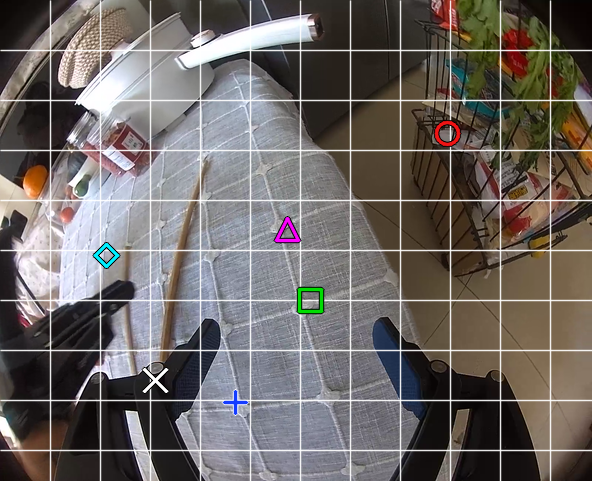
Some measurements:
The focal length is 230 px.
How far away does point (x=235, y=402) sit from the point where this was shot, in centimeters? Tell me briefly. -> Depth: 15.9 cm.
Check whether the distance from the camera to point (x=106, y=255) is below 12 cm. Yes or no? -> no
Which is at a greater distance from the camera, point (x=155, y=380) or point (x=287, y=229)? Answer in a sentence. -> Point (x=287, y=229) is farther.
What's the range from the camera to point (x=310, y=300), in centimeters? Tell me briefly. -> Roughly 16.7 cm.
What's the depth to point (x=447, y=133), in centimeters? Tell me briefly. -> Looks like 24.3 cm.
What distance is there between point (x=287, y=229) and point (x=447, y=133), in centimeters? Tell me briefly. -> Roughly 28.6 cm in a straight line.
